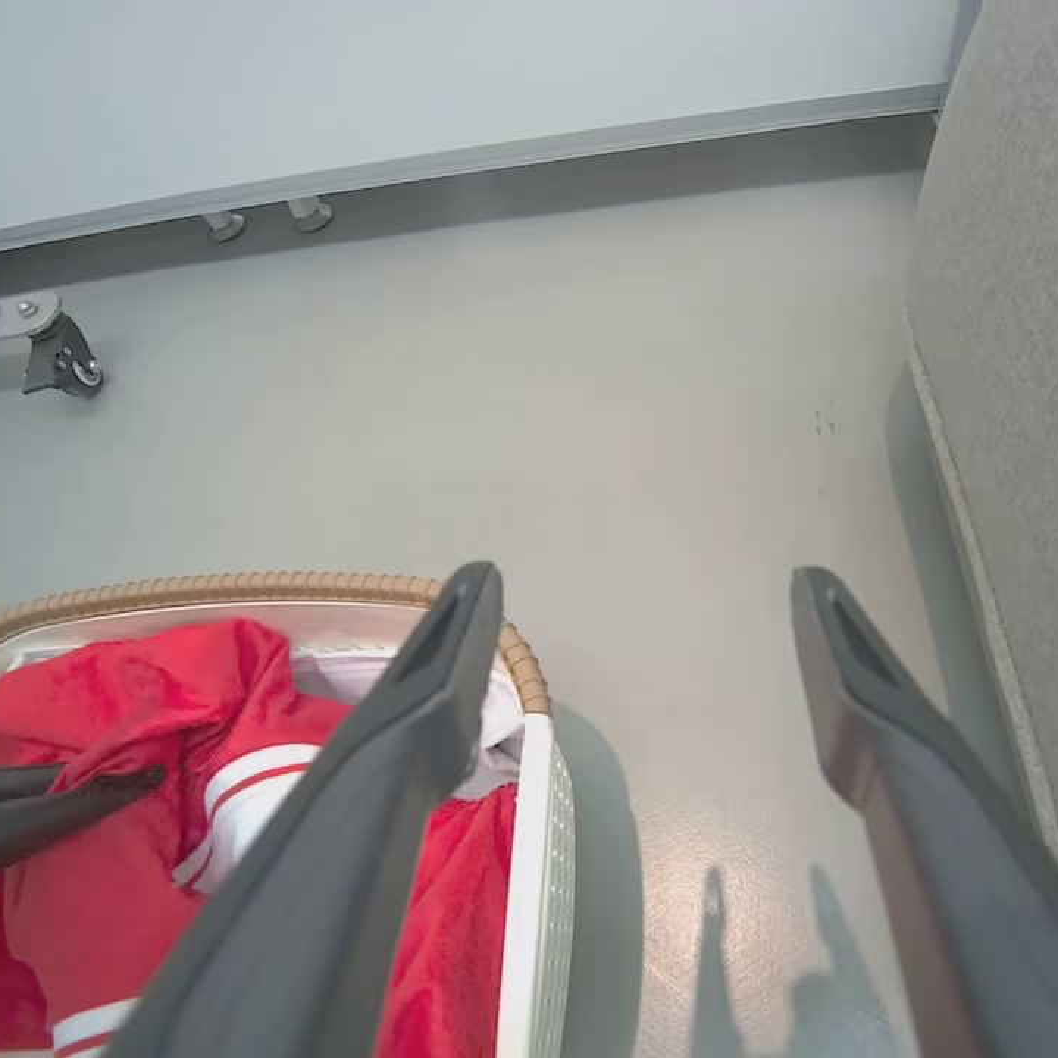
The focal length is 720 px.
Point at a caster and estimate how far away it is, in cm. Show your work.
Location: (65, 359)
Endpoints: (63, 392), (67, 317)
Span in the image = √((67 − 63)² + (392 − 317)²) = 75 px
True span ≈ 6.1 cm
Depth = focal length × true span ÷ span in the image = 720 × 6.1 ÷ 75 = 58.6 cm
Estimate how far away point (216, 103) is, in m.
0.531
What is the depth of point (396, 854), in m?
0.070
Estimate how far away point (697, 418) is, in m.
0.492
